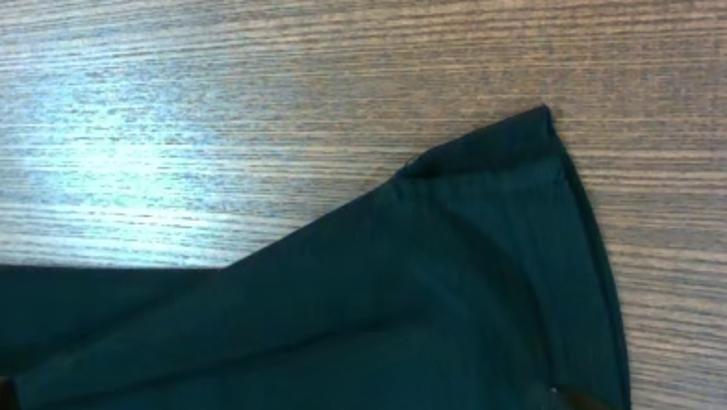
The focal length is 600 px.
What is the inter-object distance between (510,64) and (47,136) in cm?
17.2

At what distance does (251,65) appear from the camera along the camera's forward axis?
0.659 feet

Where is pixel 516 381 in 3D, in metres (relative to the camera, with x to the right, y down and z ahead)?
(0.044, 0.051, 0.182)

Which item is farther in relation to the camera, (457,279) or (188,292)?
(188,292)

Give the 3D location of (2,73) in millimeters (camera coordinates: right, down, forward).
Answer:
(-147, -54, 227)

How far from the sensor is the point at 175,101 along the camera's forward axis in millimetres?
209

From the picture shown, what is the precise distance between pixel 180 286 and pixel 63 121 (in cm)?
8.1

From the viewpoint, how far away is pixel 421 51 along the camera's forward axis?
187mm

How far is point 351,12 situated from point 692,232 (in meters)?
0.116

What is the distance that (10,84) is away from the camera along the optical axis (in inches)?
8.92

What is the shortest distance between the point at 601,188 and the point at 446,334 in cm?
6.1

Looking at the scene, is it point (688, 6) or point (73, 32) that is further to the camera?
point (73, 32)

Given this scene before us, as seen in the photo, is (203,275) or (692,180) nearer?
(692,180)

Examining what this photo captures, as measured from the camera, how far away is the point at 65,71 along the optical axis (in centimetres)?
22.0

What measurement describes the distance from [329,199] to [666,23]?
0.351 feet

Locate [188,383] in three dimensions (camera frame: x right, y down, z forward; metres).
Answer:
(-0.063, 0.064, 0.211)

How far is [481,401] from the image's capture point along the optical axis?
0.606ft

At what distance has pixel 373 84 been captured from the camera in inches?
7.52

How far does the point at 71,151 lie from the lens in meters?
0.220

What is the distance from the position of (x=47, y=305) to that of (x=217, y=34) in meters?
0.125

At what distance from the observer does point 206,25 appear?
0.205 m
